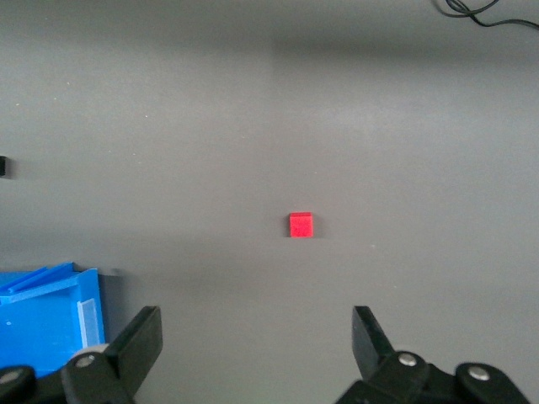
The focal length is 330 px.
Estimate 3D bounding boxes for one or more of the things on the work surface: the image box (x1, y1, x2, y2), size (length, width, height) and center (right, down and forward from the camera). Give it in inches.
- red cube: [290, 212, 313, 238], [1.5, 1.4, 0.9], [2.2, 1.5, 22.3] in

